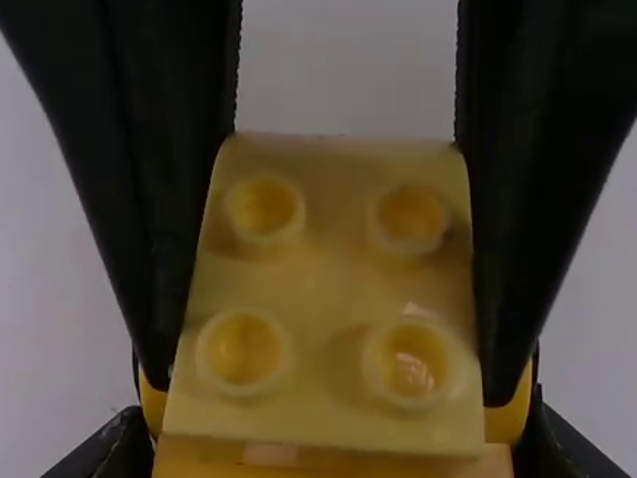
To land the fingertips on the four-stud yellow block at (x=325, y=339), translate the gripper 0.1cm right, 3.4cm up and 1.7cm back.
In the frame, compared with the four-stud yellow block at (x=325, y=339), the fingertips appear lower.
